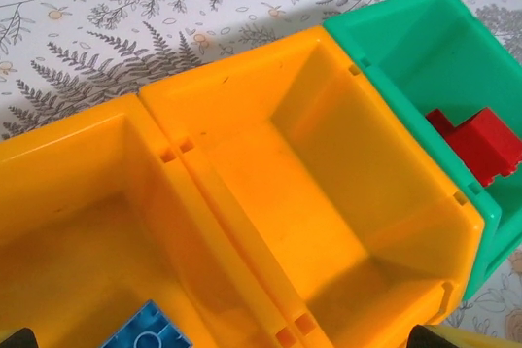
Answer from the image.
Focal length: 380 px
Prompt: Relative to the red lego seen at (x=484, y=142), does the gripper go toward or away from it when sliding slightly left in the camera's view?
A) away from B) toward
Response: A

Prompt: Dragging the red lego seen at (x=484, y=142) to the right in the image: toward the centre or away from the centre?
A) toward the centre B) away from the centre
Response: B

